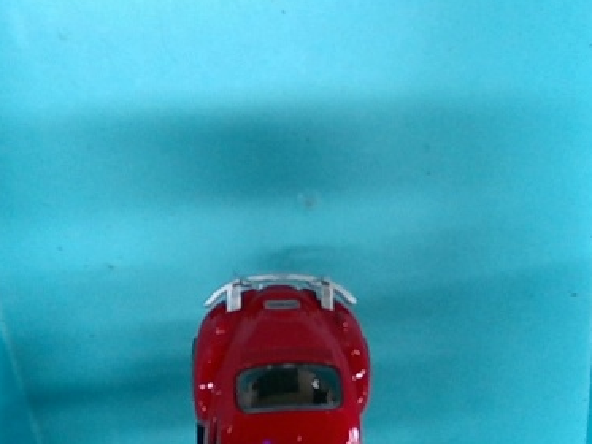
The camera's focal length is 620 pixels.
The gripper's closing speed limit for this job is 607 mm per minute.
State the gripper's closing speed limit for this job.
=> The gripper's closing speed limit is 607 mm per minute.
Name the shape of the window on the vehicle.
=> Rounded rectangle
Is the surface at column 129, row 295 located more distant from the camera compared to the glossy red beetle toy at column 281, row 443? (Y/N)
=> Y
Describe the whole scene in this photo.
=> A shiny red toy car with a silver bumper sits on a plain turquoise surface, partly cut off by the bottom edge of the photo. Soft, darker shadow bands run across the surface, and the rest of it is mostly empty.
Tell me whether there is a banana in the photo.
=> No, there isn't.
